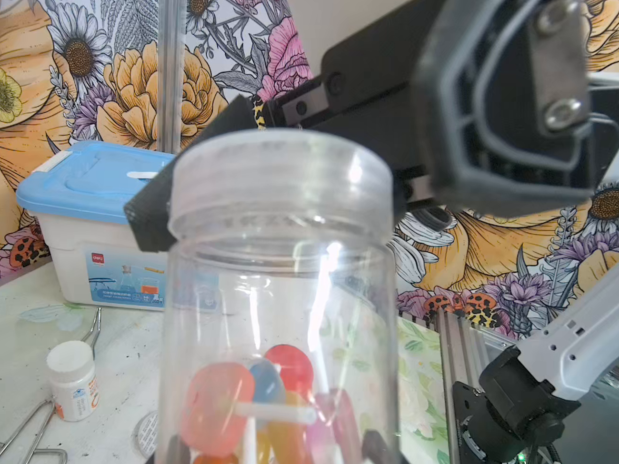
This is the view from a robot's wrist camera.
Benchmarked against the small white bottle seen at (70, 359), is the jar seen at (276, 458) farther or closer from the viewer's standpoint?
Answer:
closer
which direction does the jar seen at (276, 458) need to be dragged to reach the small white bottle seen at (70, 359), right or left?
Answer:
left
